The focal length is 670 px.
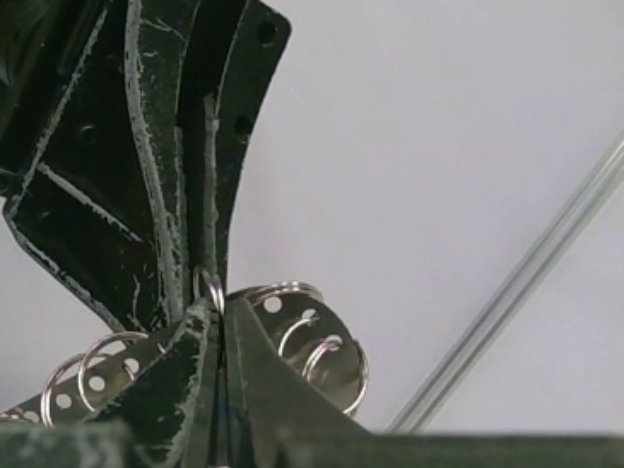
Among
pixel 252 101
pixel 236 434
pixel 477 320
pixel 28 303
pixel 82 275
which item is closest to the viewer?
pixel 236 434

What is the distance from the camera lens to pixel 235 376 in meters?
0.10

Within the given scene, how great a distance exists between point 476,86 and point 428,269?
25.0 cm

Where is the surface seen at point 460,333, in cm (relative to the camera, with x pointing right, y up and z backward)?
(21.3, -14.5, -100.0)

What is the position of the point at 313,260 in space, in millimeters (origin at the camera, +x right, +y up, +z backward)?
(0, -34, -871)

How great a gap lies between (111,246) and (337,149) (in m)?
0.67

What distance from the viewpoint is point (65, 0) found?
7.69 inches

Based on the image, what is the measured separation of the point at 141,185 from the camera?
184 mm

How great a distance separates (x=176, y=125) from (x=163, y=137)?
0.02 metres

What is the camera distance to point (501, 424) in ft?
2.98

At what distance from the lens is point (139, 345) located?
0.16 meters

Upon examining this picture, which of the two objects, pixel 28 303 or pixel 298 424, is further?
pixel 28 303

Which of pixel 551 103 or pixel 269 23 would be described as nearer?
pixel 269 23

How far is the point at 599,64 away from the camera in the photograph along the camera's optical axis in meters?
0.93

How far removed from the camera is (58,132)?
192 millimetres

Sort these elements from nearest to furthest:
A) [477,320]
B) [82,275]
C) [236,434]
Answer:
[236,434]
[82,275]
[477,320]

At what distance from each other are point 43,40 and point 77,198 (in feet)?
0.17

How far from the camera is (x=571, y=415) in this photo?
84.6cm

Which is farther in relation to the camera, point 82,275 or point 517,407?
point 517,407

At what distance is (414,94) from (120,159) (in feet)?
2.28

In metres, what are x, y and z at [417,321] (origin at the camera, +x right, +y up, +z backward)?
(0.147, -0.124, -0.965)

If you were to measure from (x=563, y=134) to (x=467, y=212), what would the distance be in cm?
16.9

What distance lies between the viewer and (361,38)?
79.5 cm
